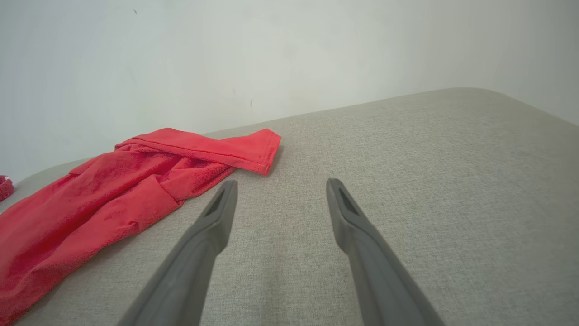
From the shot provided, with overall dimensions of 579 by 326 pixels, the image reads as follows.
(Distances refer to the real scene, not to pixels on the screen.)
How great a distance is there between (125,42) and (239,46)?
0.272 m

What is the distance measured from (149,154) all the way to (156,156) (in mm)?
11

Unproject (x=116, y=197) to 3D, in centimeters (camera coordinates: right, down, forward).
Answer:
(-19.7, 1.8, 24.4)

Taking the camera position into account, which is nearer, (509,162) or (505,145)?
(509,162)

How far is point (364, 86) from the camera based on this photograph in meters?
0.555

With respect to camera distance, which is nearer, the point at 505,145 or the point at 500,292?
the point at 500,292

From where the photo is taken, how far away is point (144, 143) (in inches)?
11.30

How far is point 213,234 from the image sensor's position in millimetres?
83

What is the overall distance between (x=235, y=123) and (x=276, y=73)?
0.572ft

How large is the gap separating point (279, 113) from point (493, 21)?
529 millimetres

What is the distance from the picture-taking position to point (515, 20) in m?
0.453

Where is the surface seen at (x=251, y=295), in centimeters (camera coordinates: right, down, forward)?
(-2.9, 8.4, 16.0)

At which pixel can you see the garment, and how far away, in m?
(113, 198), 0.242 m

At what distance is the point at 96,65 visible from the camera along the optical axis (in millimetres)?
534

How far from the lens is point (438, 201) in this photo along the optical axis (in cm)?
19.1

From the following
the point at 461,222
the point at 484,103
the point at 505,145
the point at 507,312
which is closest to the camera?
the point at 507,312

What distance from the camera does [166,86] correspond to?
22.17 inches

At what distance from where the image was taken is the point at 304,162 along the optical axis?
0.888ft
